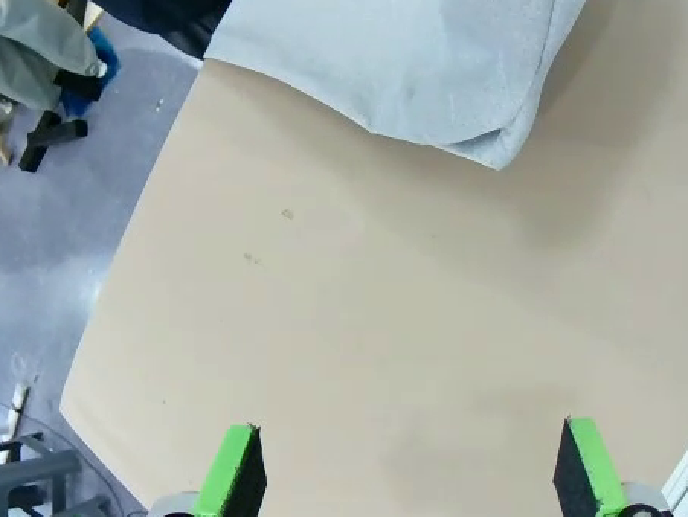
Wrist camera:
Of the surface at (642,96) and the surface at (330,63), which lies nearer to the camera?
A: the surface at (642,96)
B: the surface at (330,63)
A
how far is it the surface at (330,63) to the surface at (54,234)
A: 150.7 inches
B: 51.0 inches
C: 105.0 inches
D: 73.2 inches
D
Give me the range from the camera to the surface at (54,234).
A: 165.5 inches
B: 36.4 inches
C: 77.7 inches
C
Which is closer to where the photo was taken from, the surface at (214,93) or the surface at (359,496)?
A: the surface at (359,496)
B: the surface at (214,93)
A
